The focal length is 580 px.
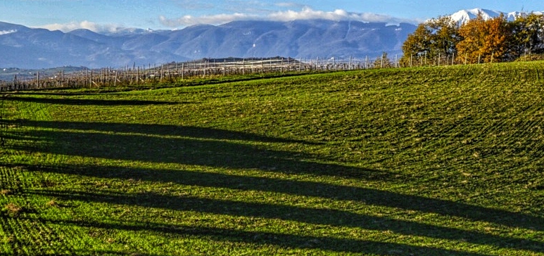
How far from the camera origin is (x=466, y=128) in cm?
4422

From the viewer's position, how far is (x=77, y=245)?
2207 cm

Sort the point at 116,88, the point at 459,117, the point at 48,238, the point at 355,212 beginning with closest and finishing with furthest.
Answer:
the point at 48,238 < the point at 355,212 < the point at 459,117 < the point at 116,88

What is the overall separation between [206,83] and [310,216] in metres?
51.8

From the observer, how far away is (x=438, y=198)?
29800 millimetres

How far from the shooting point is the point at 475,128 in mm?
44138

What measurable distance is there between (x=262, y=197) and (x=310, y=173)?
5471 mm

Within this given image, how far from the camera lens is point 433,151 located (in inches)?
1538

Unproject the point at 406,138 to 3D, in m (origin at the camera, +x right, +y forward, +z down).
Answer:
(9.98, 42.15, 0.81)

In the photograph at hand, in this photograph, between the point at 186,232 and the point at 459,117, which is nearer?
the point at 186,232

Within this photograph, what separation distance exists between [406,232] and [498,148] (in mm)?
18278

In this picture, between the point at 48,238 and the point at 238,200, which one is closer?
the point at 48,238

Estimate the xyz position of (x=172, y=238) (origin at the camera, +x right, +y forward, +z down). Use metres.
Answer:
(-3.76, 23.17, 4.25)

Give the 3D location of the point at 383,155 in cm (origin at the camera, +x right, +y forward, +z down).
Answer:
(751, 3821, 186)

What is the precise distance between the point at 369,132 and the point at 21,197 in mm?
24378

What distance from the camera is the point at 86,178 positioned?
33631 mm

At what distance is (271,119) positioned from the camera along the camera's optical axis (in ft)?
162

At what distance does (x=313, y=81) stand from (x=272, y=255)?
4834 cm

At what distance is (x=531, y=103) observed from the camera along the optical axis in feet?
166

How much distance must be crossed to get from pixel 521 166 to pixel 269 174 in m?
16.1

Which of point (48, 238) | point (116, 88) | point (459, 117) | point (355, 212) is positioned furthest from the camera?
point (116, 88)

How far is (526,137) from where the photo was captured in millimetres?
41432

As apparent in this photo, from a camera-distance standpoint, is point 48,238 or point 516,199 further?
point 516,199
